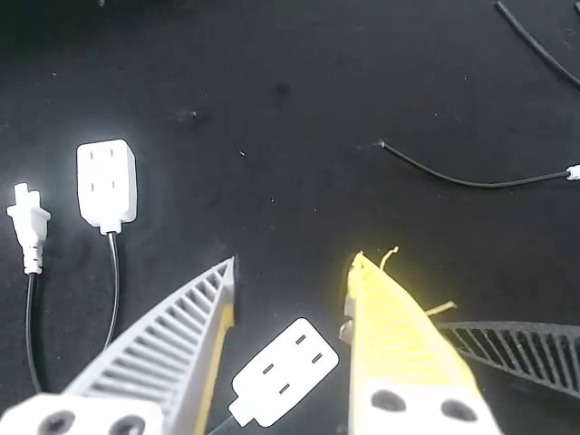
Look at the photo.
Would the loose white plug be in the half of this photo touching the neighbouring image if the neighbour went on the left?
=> yes
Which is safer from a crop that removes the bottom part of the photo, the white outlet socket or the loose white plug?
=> the loose white plug
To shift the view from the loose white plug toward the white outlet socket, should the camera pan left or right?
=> right
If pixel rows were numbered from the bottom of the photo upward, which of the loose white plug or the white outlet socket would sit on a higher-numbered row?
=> the loose white plug
